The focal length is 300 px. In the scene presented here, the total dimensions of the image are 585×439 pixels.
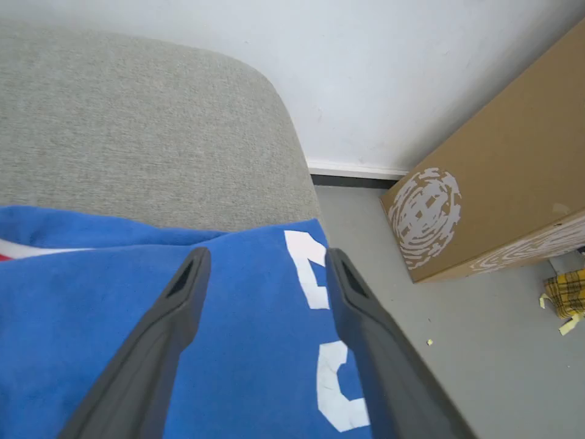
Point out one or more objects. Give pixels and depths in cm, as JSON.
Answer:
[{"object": "cardboard box", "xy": [520, 153], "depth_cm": 49.8}]

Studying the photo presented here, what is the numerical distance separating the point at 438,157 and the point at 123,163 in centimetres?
62.2

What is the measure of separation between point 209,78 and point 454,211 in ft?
1.738

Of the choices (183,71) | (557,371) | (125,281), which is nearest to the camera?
(125,281)

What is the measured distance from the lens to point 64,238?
144 mm

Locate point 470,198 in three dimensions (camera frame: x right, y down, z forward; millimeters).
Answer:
(330, -39, 582)

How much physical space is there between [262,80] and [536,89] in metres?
0.427

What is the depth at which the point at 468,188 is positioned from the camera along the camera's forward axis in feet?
1.923

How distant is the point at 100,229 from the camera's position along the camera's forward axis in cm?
15.2

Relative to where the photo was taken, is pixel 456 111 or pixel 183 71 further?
pixel 456 111

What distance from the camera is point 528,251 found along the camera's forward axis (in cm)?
63.7

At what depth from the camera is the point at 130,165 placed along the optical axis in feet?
0.655

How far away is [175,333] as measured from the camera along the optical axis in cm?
7.4

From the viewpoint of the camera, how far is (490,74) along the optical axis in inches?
22.10

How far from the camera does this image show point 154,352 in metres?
0.066

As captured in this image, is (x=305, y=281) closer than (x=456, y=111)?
Yes

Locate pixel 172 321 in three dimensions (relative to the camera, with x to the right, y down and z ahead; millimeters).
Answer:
(-31, 26, 75)

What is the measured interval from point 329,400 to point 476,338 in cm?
71.7
